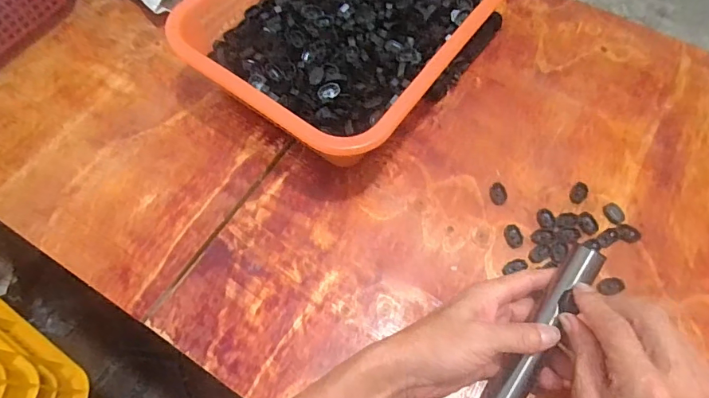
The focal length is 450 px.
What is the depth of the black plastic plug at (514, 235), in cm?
43.0
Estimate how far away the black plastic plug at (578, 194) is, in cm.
44.7
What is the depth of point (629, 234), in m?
0.428
